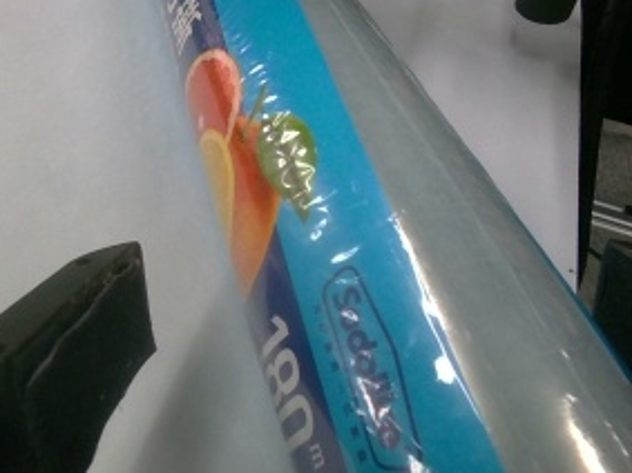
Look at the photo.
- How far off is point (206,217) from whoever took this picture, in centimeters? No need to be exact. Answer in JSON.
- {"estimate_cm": 15}
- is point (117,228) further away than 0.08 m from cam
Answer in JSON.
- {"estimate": true}
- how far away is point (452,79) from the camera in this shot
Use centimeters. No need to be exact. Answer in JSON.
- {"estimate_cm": 21}
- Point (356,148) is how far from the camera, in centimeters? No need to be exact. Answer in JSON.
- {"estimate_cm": 9}
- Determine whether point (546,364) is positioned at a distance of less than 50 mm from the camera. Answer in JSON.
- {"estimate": false}
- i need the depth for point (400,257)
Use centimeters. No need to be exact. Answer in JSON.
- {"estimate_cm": 7}
